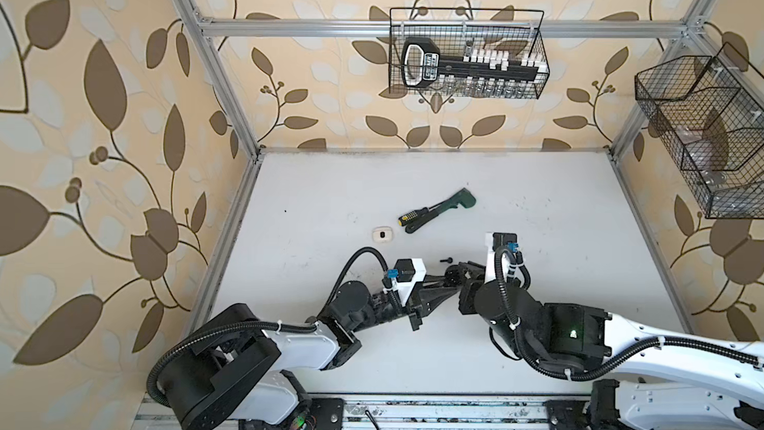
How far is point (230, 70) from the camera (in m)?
1.044
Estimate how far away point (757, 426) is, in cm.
46.5
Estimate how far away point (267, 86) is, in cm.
108.3
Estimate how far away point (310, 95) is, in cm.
110.0
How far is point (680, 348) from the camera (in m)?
0.452
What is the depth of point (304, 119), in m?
1.183
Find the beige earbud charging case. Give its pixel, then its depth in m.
(379, 234), 1.003 m
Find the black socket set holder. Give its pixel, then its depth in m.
(423, 64), 0.849 m
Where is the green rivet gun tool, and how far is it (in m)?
(413, 220), 1.038 m
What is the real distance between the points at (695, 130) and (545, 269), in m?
0.461
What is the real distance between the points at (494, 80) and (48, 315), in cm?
91.3
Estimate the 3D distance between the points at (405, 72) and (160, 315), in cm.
76.2
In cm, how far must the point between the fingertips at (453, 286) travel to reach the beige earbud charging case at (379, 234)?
32.8
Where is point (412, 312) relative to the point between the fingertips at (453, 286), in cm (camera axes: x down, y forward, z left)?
3.3, -5.4, 8.0
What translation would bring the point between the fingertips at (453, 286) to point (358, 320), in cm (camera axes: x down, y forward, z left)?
3.9, -7.6, 17.2
